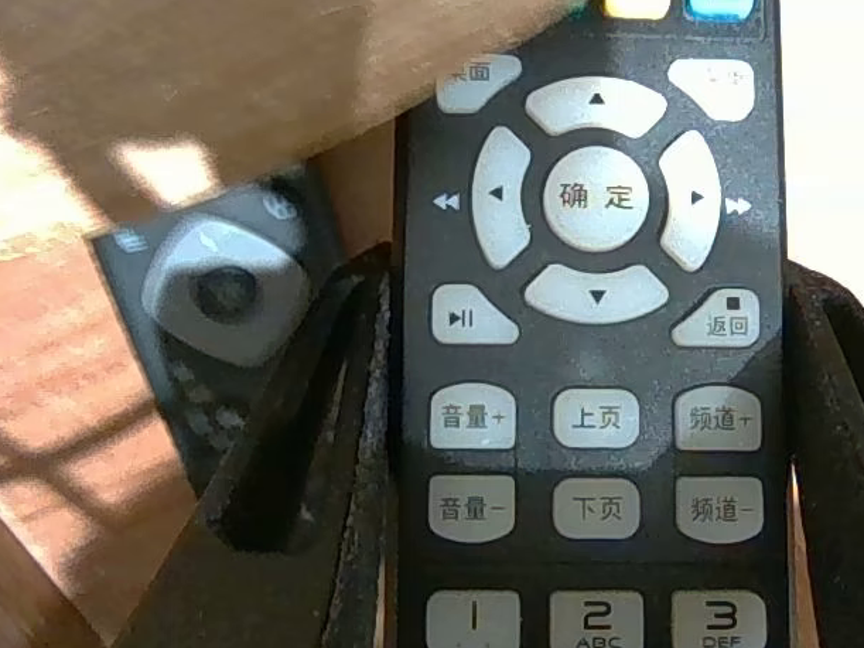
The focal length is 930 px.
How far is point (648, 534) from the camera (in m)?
0.092
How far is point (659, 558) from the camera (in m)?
0.092
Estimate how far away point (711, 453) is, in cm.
9.3
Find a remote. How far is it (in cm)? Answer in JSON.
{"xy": [590, 573], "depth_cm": 9.2}
